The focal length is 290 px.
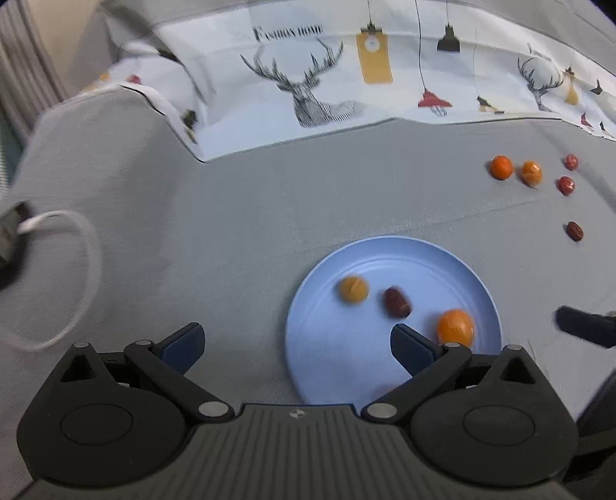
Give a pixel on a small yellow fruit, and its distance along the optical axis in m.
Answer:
[353, 289], 0.252 m

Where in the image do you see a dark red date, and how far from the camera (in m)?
(397,302), 0.243 m

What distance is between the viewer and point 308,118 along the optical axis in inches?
17.48

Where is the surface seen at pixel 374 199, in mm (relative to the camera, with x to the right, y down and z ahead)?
(93, -71, 341)

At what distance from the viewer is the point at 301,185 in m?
0.363

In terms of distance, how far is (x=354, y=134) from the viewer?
0.414m

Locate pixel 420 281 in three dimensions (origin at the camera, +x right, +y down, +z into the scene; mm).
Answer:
(118, 24, 263)

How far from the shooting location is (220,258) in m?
0.299

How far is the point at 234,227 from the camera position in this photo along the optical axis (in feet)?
1.074

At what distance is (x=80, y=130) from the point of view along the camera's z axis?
219 millimetres

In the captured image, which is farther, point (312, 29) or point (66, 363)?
point (312, 29)

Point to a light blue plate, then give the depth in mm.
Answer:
(347, 369), 226 mm

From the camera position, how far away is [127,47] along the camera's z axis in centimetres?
35.8

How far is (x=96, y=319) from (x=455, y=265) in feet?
1.050

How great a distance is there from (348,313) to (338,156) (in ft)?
0.780

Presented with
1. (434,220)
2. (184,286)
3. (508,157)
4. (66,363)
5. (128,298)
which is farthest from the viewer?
(508,157)

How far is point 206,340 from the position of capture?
24.2 cm

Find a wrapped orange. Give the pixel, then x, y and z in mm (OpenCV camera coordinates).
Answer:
(455, 328), at (133, 61, 213)

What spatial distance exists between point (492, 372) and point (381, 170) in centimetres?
34.2

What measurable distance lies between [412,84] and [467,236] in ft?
1.175
